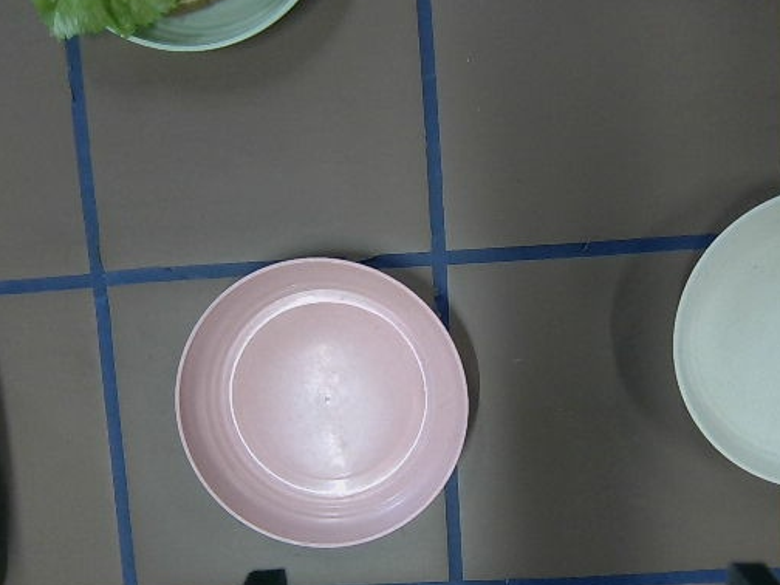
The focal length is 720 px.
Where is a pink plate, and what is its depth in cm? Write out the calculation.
Location: (324, 400)
Edge pixels: (175, 403), (468, 403)
Size in pixels = 468 - 175 = 293 px
Physical size ≈ 20.5 cm
Depth = focal length · physical size / size in pixels = 720 · 20.5 / 293 = 50.4 cm
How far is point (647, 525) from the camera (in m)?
0.517
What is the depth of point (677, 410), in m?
0.507
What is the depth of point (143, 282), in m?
0.512
